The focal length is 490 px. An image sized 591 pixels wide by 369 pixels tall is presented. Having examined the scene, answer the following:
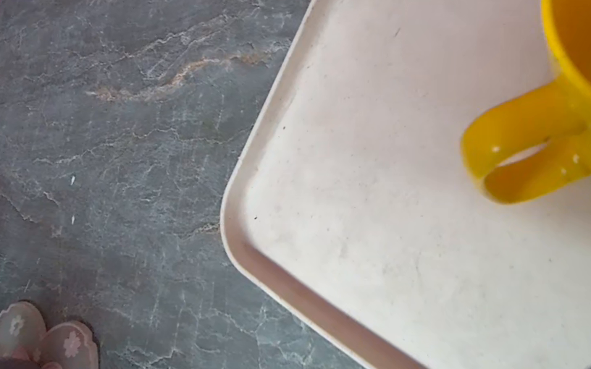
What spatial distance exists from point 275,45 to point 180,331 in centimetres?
16.9

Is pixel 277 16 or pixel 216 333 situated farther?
pixel 277 16

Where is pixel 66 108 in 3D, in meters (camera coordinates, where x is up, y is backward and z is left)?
(0.060, -0.406, 0.183)

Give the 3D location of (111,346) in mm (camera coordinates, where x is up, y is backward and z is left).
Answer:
(-91, -324, 112)

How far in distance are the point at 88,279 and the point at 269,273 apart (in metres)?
0.150

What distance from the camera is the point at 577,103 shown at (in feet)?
0.402

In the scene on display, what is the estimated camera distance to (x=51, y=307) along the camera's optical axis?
1.187ft

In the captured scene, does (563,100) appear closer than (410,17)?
Yes

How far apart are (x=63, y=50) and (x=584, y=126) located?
0.418 metres

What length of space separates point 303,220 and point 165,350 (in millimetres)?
112

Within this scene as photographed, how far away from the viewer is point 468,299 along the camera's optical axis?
0.698 feet

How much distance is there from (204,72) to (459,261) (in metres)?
0.204

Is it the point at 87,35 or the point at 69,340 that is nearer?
the point at 69,340

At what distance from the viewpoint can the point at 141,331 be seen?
12.36 inches

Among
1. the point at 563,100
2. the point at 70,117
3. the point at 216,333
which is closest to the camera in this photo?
the point at 563,100

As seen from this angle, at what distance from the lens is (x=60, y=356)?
0.342 m

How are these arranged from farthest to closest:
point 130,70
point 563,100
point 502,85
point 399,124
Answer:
point 130,70
point 399,124
point 502,85
point 563,100

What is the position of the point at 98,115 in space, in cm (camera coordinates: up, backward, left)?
(5.2, -38.1, 14.8)

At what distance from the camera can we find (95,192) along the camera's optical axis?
364mm

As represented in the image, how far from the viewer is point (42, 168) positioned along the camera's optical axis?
405 millimetres

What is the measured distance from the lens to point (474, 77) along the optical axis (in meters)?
0.228

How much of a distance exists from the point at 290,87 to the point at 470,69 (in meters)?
0.103

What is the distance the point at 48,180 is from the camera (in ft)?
1.304
